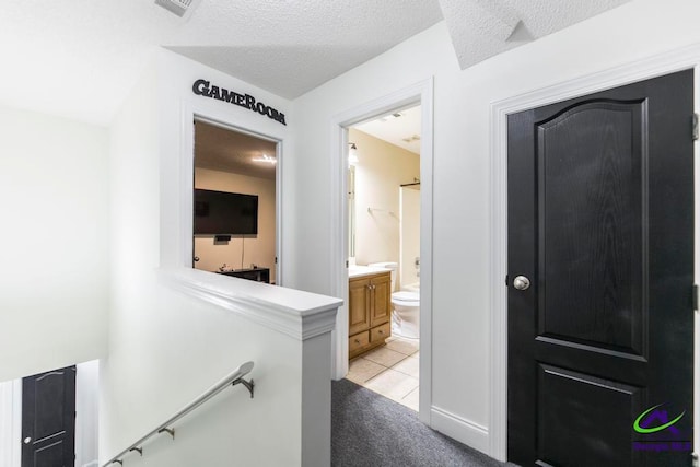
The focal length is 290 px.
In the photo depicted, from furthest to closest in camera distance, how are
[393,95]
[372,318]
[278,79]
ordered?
[372,318]
[278,79]
[393,95]

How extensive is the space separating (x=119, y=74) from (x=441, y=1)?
8.43 feet

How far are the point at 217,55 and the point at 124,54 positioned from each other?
669 millimetres

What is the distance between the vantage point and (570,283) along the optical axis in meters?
1.41

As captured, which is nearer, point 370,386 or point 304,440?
point 304,440

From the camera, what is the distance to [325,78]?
2465mm

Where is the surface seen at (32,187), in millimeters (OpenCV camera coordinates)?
(-3336, -482, 3037)

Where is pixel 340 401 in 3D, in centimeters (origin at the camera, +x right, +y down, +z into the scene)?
(-7, 126, 216)

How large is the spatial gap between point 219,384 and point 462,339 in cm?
133

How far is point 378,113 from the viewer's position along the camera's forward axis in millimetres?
2184

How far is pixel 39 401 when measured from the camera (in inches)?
164

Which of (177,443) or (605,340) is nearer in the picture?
(605,340)

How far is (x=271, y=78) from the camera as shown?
96.6 inches

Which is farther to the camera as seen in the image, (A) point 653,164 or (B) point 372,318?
(B) point 372,318

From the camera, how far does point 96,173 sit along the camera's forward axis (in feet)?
11.2

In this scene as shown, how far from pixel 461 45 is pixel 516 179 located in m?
0.81

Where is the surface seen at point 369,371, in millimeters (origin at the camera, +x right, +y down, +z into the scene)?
(176, 1270, 2666)

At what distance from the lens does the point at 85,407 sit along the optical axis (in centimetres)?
452

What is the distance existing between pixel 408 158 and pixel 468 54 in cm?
323

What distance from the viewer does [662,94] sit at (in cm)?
120

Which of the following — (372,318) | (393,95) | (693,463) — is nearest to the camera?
(693,463)

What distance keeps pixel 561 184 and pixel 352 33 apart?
1567 mm

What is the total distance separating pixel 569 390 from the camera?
4.58 ft
